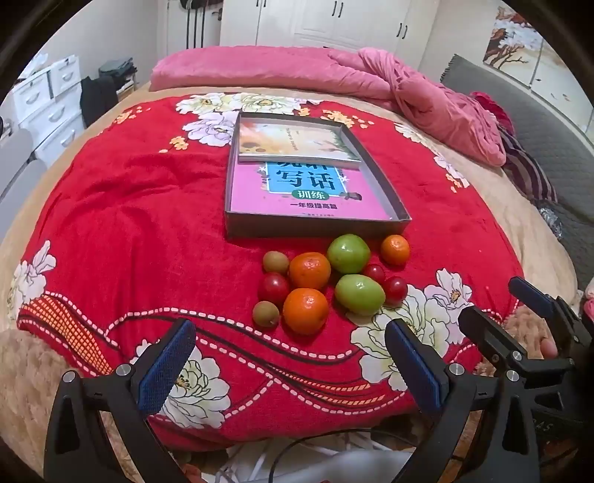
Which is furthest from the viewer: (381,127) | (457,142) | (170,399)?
(457,142)

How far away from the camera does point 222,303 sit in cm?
20.0

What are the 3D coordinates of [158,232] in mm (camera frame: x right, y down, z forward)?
(-150, -25, 225)

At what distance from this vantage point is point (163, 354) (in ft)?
0.25

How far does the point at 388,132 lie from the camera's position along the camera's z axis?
19.05 inches

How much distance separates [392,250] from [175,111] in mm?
529

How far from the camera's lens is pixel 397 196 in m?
0.29

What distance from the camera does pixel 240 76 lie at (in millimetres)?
582

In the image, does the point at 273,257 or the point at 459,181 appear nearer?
the point at 273,257

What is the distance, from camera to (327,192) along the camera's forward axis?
311 millimetres

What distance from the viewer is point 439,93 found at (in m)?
0.51

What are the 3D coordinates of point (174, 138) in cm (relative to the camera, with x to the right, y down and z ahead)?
(-21.0, -20.6, 33.1)

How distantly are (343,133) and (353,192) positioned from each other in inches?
7.77

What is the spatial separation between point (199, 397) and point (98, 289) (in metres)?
0.15

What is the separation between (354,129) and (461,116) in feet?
1.57

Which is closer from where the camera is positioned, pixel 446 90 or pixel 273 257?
pixel 273 257

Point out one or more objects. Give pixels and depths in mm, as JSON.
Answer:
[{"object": "red flowered blanket", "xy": [130, 208], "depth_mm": 234}, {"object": "shallow grey box", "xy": [316, 227], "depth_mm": 247}, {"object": "pink workbook", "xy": [301, 195], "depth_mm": 297}]

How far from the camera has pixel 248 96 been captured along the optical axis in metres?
0.49
